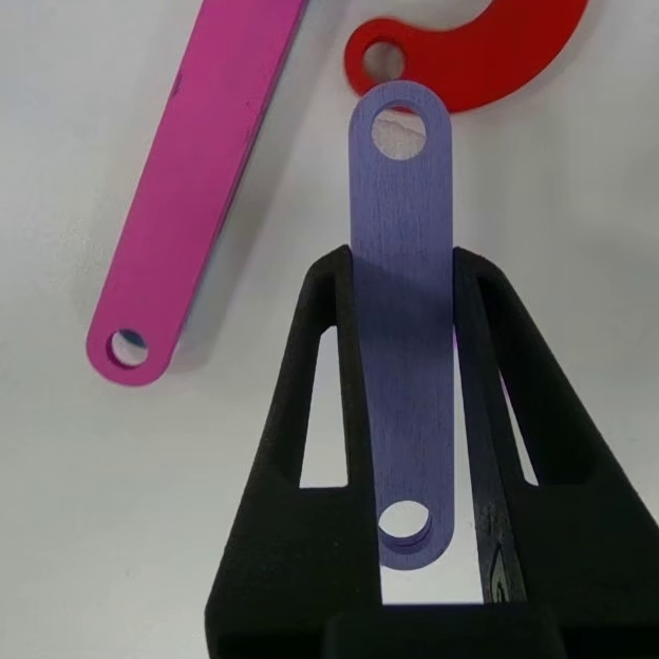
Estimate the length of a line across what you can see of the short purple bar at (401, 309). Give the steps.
True size ≈ 8.9 cm
Endpoints: (399, 80), (405, 570)
Size in pixels = √((405 − 399)² + (570 − 80)²) = 490 px
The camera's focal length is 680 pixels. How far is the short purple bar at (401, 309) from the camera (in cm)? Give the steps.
Distance from the camera = focal length × true size ÷ size in pixels = 680 × 8.9 ÷ 490 = 12.4 cm
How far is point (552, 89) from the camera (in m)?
0.156
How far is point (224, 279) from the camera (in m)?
0.164
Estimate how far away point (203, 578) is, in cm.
17.9
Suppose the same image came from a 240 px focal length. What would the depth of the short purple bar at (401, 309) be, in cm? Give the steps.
Distance from the camera = focal length × true size ÷ size in pixels = 240 × 8.9 ÷ 490 = 4.4 cm
